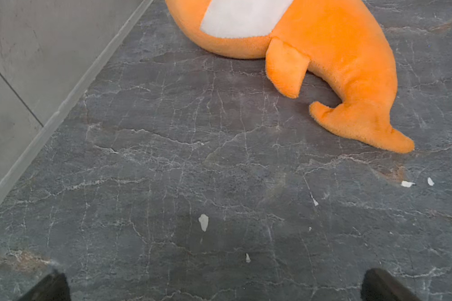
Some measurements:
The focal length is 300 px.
Where's the orange plush toy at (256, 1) relative to the claw, left or right?
Answer: right
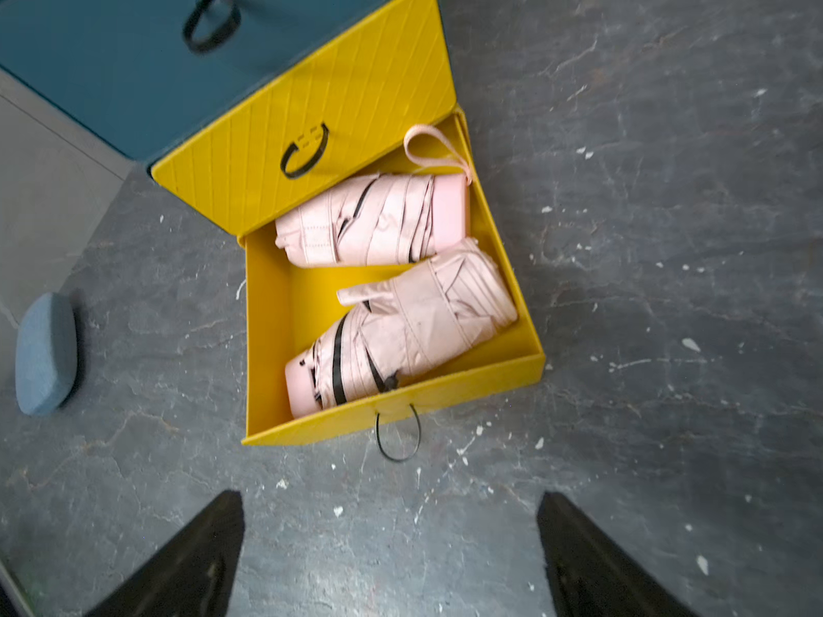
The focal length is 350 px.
Where's the yellow drawer at (370, 86) relative to the claw, left or right?
Answer: left
